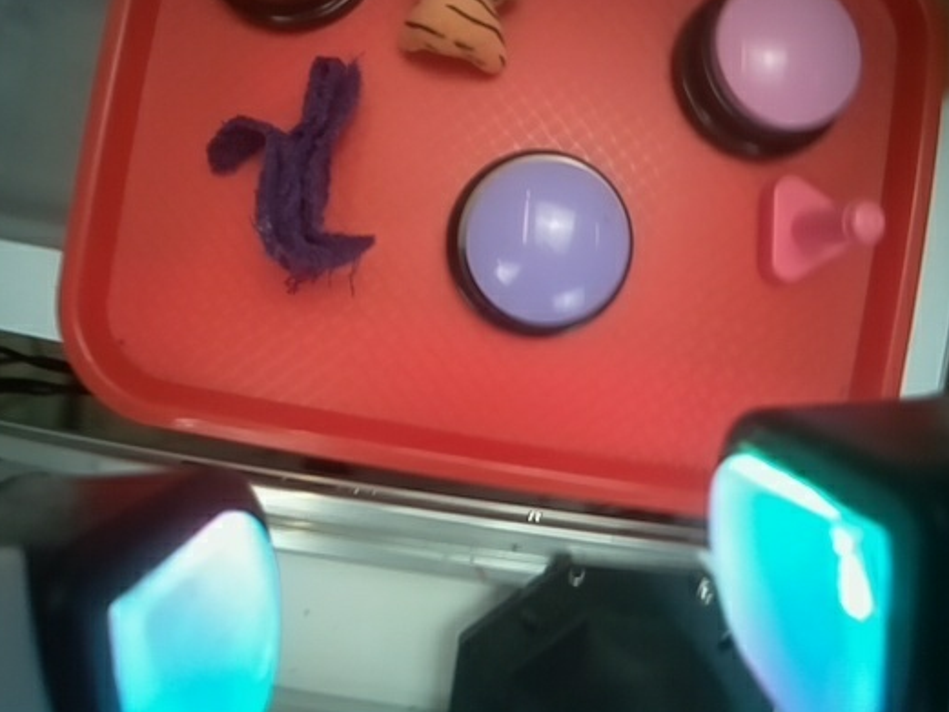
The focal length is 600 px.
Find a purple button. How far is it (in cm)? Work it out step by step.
Pixel: (541, 239)
Edges: (541, 153), (541, 332)
Span in the image = 332 - 153 = 179 px
Physical span: about 7.9 cm
Distance = focal length * physical span / span in the image = 600 * 7.9 / 179 = 26.5 cm
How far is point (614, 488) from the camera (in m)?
0.280
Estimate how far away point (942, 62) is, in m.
0.295
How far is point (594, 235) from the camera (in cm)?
26.0
